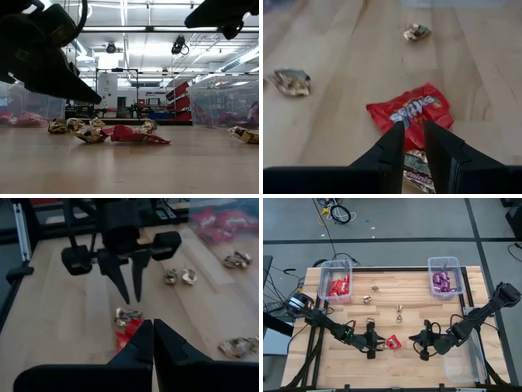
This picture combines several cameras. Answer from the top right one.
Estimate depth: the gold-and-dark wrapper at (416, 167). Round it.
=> Roughly 13 cm from the viewpoint.
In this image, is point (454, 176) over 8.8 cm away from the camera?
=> no
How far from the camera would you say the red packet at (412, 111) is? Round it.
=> Maybe 16 cm.
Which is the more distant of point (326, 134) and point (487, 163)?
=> I think point (326, 134).
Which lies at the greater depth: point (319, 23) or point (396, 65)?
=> That would be point (319, 23).
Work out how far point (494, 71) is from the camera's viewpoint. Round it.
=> Estimated at 22 cm.
